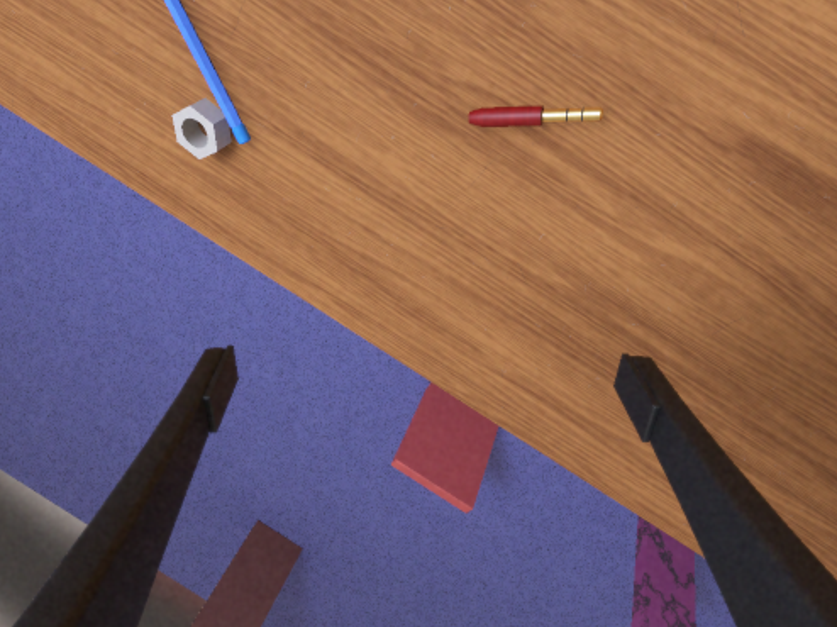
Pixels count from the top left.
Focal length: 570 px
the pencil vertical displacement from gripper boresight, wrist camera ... Up: 43 millimeters.
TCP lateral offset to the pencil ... Left: 131 millimeters.
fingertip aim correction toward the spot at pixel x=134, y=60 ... Left: 186 millimeters, then up: 36 millimeters.
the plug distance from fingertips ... 203 millimeters.
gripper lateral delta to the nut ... Left: 148 millimeters.
